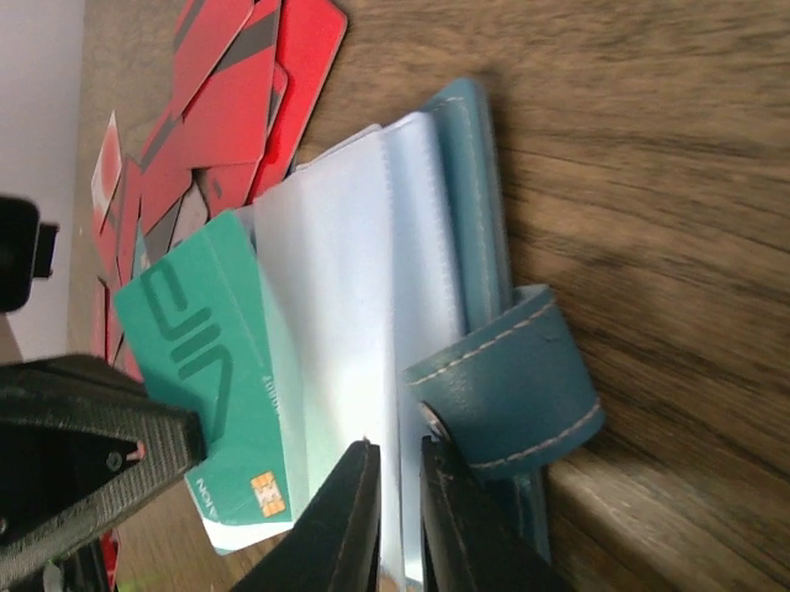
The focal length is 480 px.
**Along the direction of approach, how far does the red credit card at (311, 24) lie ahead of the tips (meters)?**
0.089 meters

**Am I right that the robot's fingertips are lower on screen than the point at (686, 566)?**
no

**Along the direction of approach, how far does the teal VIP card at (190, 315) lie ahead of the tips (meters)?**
0.050 meters

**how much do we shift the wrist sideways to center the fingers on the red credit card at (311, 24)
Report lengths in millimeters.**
26 millimeters left

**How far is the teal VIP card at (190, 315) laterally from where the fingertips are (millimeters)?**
60 millimeters left

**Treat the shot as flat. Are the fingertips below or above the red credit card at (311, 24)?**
below

